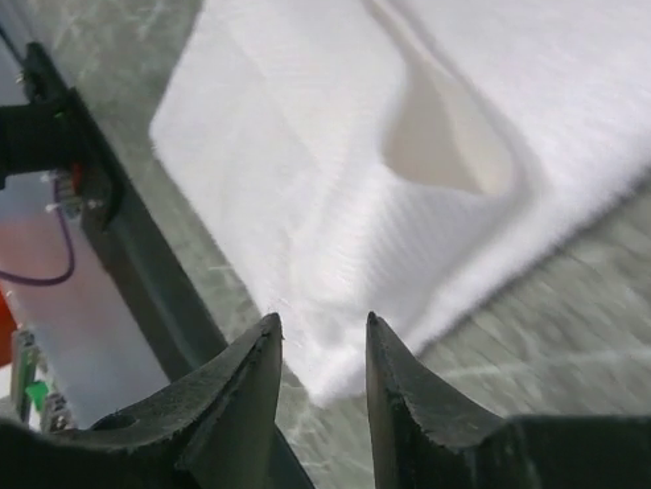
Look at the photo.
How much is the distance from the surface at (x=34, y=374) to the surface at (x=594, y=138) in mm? 958 mm
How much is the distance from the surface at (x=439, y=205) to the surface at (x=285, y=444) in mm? 251 mm
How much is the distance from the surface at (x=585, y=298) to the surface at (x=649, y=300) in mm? 22 mm
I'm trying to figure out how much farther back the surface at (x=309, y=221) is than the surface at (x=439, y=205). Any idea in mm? 59 mm
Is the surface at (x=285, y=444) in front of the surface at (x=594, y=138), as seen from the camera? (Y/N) N
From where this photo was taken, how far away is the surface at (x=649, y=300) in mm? 183 mm
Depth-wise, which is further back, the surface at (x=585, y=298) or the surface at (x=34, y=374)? The surface at (x=34, y=374)
